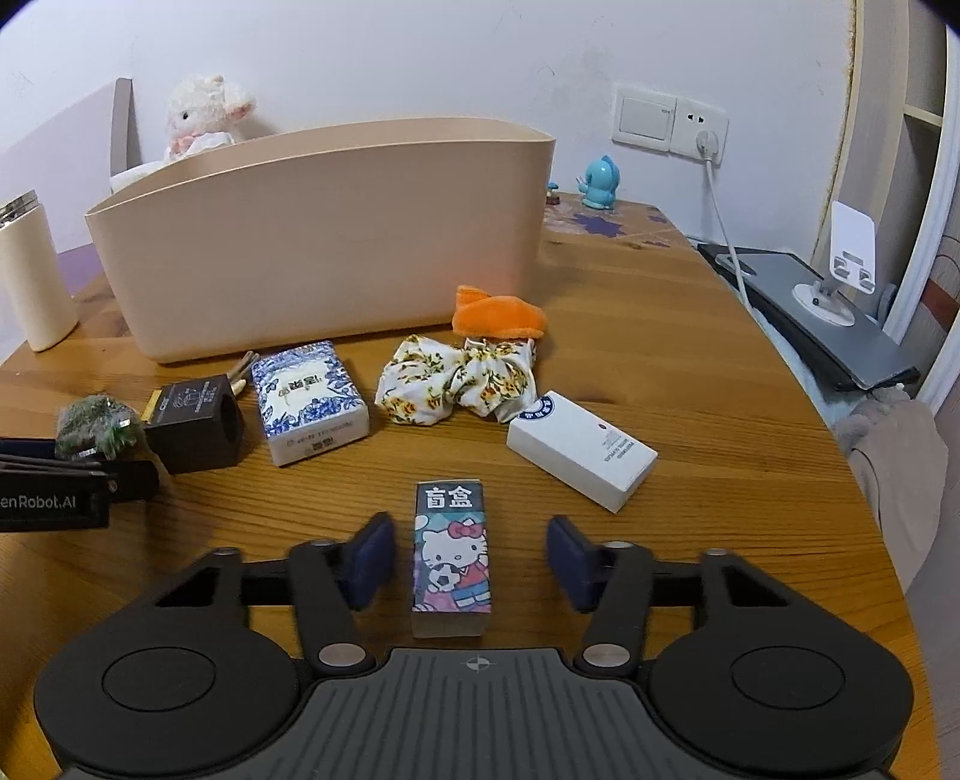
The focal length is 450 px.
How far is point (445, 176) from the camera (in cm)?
19.3
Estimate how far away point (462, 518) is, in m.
0.14
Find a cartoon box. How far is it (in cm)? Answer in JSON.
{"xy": [452, 554], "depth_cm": 13.3}
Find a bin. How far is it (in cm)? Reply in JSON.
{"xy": [324, 239], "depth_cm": 20.0}
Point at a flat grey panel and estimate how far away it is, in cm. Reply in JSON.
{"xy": [809, 317], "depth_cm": 40.9}
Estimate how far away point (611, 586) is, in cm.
7.8
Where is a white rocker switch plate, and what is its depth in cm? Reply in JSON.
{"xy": [644, 120], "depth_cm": 47.4}
